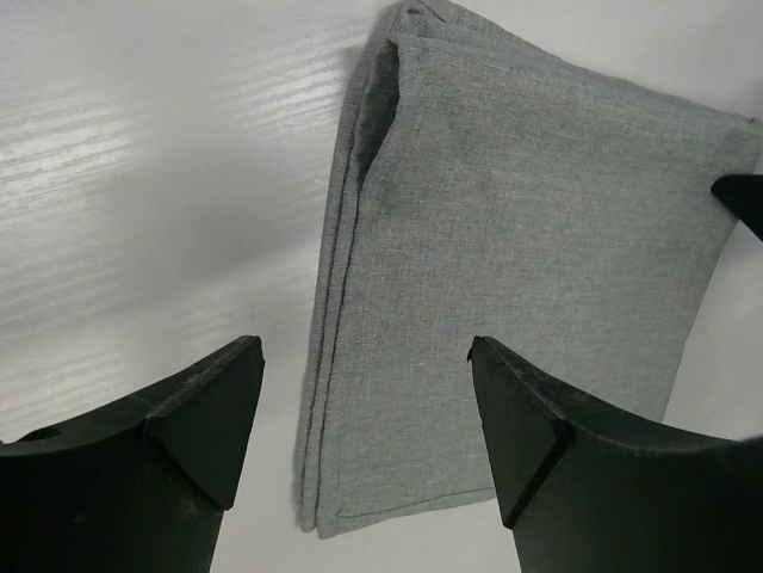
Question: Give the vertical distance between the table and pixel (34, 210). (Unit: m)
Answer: about 0.000 m

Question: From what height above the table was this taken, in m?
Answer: about 0.193 m

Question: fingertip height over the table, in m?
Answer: about 0.067 m

